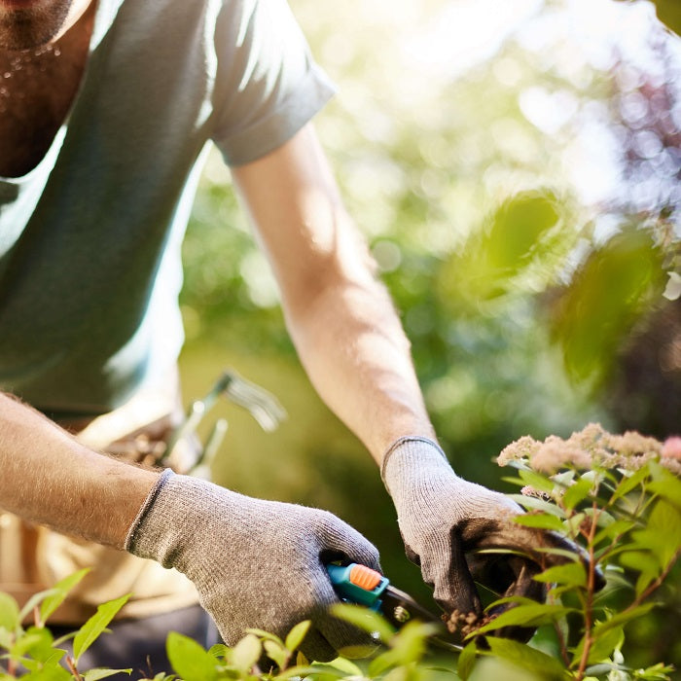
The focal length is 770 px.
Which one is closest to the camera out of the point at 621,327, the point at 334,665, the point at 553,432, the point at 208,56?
the point at 621,327

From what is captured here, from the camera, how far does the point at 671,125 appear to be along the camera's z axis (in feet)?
3.85

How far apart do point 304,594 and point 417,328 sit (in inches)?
135

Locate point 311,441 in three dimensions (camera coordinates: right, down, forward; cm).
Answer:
(-16, 56, 432)

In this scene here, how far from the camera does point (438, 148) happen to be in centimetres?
510

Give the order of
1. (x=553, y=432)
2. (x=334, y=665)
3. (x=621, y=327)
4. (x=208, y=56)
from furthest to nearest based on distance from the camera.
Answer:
(x=553, y=432), (x=208, y=56), (x=334, y=665), (x=621, y=327)

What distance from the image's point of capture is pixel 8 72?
1197mm

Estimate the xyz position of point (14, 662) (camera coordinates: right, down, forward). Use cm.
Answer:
(-27, 27, 64)

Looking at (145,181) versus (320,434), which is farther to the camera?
(320,434)

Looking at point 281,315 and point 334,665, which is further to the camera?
point 281,315

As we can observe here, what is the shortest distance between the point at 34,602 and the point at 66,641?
0.95 m

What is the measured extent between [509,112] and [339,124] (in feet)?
3.70

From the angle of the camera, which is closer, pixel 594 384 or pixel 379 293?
pixel 594 384

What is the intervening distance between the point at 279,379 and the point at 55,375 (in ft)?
9.46

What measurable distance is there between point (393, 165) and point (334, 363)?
3.91m

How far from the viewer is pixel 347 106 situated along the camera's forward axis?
5.11 metres

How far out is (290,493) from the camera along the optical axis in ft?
14.1

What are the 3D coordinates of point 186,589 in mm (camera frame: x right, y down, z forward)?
(-313, 505, 1563)

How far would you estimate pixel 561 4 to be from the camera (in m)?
1.19

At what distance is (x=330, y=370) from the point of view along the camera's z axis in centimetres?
134

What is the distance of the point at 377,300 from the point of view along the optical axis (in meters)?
1.42

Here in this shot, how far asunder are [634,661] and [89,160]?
2.30 m

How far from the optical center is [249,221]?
59.6 inches
